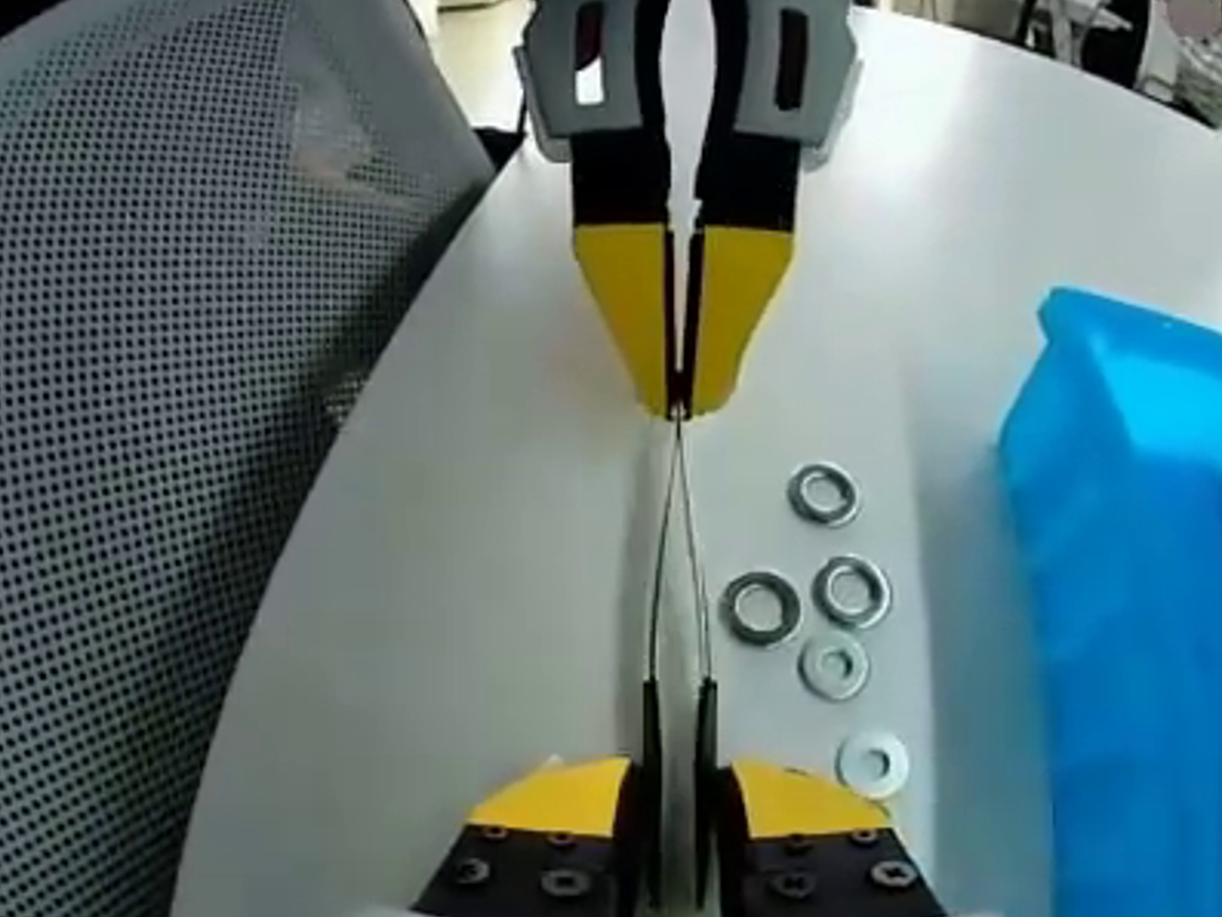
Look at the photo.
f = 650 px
[request] will need to grip the washer near (869, 613), how wide is it
In centimetres, please. Format: JSON
[reply] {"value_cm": 1.9}
[request] The washer near (869, 613) — depth, in centimetres? Format: JSON
[reply] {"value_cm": 14.7}
[request] Taking depth into account, what's the distance between the washer near (869, 613) and the blue plastic container near (1211, 450), in centimetres? Format: JSON
[reply] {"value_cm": 14.8}
